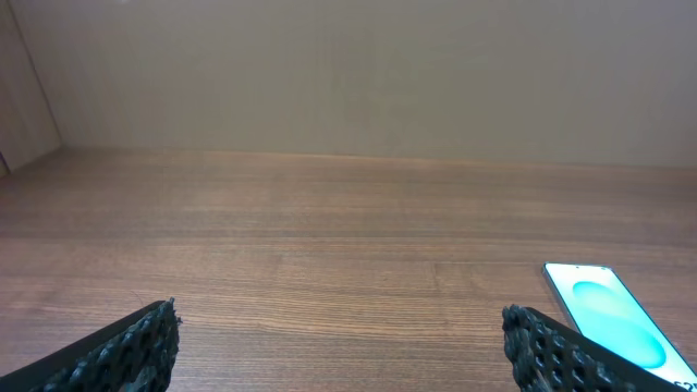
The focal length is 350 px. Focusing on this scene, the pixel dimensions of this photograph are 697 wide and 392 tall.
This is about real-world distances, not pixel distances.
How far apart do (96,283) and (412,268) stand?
1.048ft

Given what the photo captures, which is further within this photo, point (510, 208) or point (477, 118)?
point (477, 118)

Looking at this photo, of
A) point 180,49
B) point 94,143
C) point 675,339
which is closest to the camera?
point 675,339

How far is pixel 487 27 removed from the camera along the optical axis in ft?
1.738

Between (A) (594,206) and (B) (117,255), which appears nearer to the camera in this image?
(B) (117,255)

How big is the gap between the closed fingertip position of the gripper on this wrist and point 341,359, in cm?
20.8

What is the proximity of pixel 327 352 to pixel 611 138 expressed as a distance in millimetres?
618

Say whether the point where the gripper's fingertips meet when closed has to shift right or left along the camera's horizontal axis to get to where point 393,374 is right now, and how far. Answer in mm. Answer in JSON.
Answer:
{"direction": "right", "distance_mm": 35}

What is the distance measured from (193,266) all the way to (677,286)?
50.3 cm

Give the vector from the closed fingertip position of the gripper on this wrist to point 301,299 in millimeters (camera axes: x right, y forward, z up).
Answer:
(-44, 239, -64)

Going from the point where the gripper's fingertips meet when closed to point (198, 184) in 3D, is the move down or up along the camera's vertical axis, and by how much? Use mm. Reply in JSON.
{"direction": "up", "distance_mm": 53}

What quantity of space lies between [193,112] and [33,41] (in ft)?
0.888

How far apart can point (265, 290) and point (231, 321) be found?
0.045 metres

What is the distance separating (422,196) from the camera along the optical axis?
0.513 metres

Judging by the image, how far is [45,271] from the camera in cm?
36.1

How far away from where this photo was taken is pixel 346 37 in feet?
1.787

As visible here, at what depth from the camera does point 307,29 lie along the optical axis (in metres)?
0.542

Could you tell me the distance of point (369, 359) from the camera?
280mm

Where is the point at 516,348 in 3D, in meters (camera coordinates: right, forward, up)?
(0.046, 0.097, -0.042)

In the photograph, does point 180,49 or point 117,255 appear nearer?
point 117,255

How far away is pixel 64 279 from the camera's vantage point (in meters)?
0.352

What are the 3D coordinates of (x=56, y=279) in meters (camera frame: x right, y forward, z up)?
(-0.295, 0.351, -0.083)

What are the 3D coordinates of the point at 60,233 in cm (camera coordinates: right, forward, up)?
(-34.5, 41.7, -4.3)

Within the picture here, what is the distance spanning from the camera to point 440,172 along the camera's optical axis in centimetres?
58.5

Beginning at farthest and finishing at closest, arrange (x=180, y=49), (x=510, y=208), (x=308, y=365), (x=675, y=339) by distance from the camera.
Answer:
(x=180, y=49), (x=510, y=208), (x=675, y=339), (x=308, y=365)

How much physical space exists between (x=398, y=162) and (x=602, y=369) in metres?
0.563

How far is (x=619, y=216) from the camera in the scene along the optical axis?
1.557 feet
